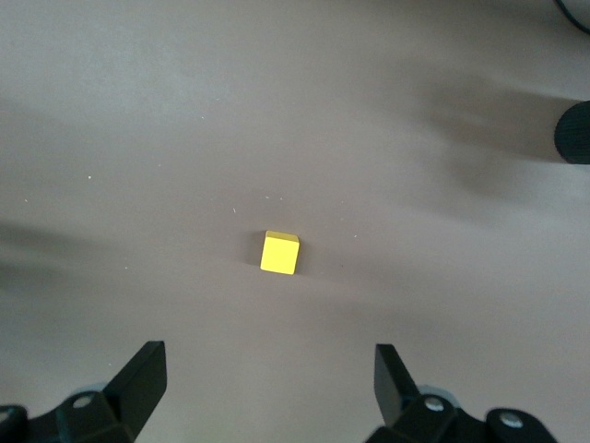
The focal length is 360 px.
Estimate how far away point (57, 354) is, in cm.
58.0
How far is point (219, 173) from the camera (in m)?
0.54
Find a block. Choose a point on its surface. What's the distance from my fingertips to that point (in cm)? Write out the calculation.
Where the fingertips would meet: at (273, 353), depth ≈ 16.4 cm
Block: at (279, 254), depth ≈ 51.9 cm
Ahead = object depth - fingertip depth = 51.9 - 16.4 = 35.5 cm
Right of the fingertips ≈ -1.5 cm
Down from the fingertips ≈ -1.4 cm
Straight-line distance = √(ahead² + right² + down²) = √(35.5² + (-1.5)² + (-1.4)²) = 35.6 cm
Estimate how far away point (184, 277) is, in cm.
56.7
